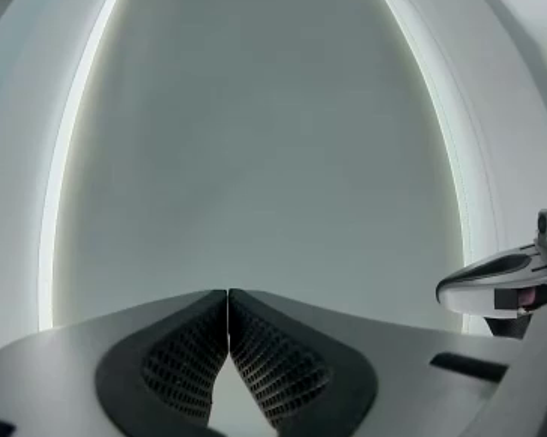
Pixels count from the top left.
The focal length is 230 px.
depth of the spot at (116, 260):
347 millimetres
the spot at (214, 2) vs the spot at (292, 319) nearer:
the spot at (292, 319)
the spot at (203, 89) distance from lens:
385 millimetres
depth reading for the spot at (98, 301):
338 millimetres
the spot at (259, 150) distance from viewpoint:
386 millimetres
